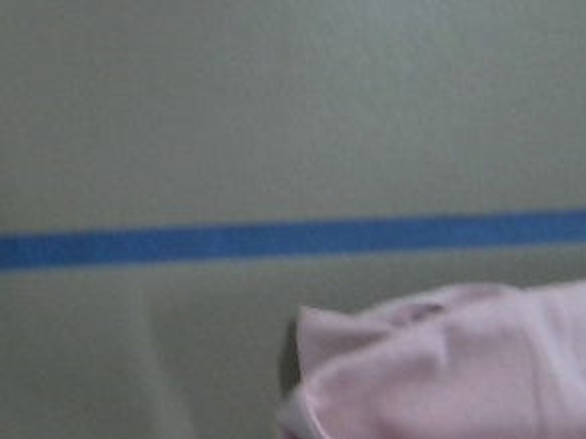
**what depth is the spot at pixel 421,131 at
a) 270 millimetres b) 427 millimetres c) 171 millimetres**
a)

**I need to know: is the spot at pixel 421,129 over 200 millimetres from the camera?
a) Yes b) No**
a)

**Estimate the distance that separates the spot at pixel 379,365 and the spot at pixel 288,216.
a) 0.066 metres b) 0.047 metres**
b)

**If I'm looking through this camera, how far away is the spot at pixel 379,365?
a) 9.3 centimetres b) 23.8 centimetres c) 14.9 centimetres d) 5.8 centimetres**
b)

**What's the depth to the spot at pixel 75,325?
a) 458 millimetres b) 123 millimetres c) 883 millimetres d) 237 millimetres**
d)

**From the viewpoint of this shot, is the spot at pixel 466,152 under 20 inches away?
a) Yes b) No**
a)

